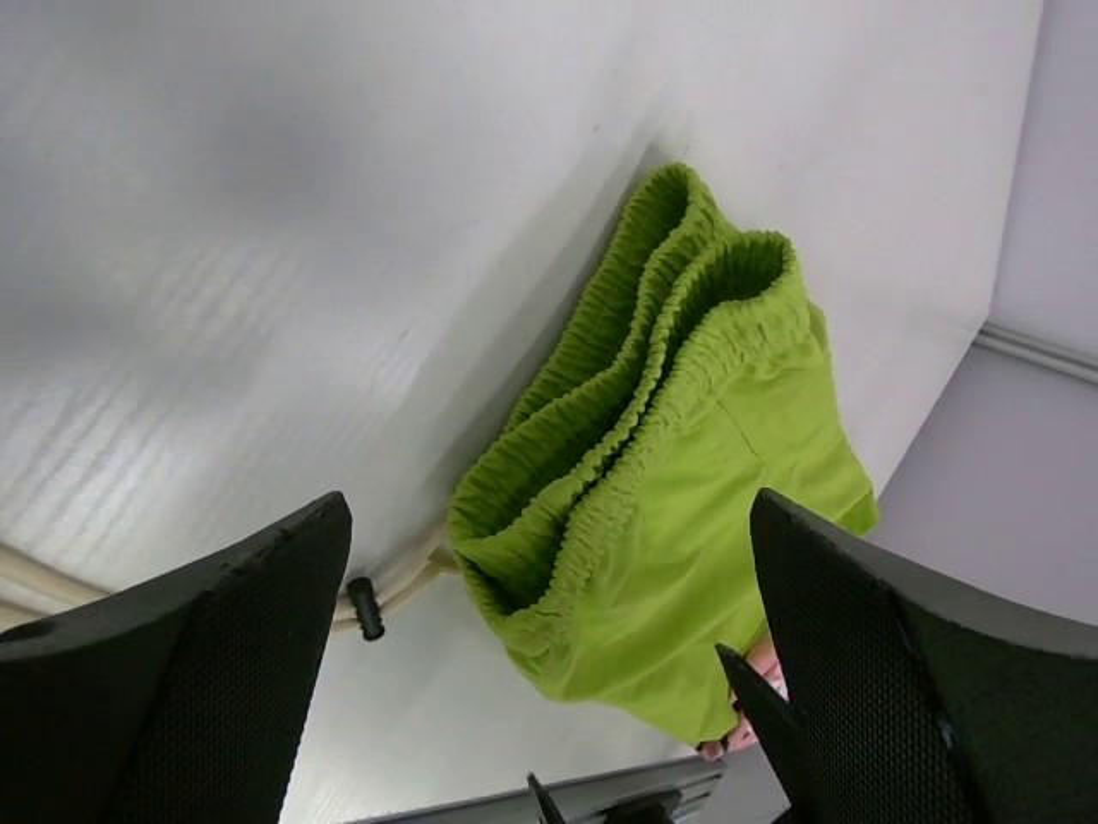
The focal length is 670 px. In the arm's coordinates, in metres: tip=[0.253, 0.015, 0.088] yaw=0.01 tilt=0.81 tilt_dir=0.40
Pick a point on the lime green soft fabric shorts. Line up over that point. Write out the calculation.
Lime green soft fabric shorts: at (680, 399)
Spot straight below the gripper: (359, 363)
Gap right in the picture ≈ 0.092 m
Gap up in the picture ≈ -0.032 m
Picture right, in the arm's axes = (cos(yaw), sin(yaw)) = (cos(0.01), sin(0.01)) = (1.000, 0.010)
Picture up, in the arm's axes = (-sin(yaw), cos(yaw)) = (-0.010, 1.000)
Move = gap right × picture right + gap up × picture up = 0.092 × (1.000, 0.010) + (-0.032) × (-0.010, 1.000) = (0.092, -0.031) m
Goal = tip + move = (0.253, 0.015) + (0.092, -0.031) = (0.345, -0.016) m
Length of the move = √(0.092² + (-0.031)²) = 0.097 m
Lined up before moving (within 0.02 m)? 0.097 ≥ 0.02, so no
